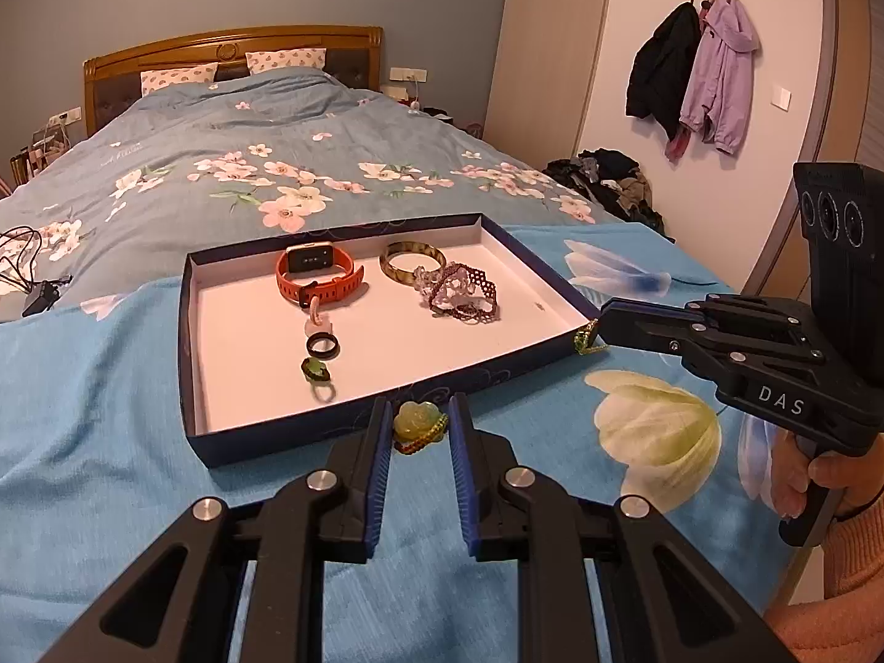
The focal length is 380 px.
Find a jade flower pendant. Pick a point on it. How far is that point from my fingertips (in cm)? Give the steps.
Where the fingertips would meet: pixel (417, 409), depth ≈ 13.1 cm
Jade flower pendant: pixel (415, 425), depth ≈ 12.0 cm
Forward = object depth − fingertip depth = 12.0 − 13.1 = -1.1 cm
Right of the fingertips ≈ -0.1 cm
Down from the fingertips ≈ 0.3 cm
Distance = √(forward² + right² + down²) = √((-1.1)² + (-0.1)² + 0.3²) = 1.1 cm
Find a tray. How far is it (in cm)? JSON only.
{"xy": [353, 415], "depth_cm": 19.7}
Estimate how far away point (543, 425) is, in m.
0.227
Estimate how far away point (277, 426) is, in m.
0.175
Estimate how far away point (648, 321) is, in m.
0.150
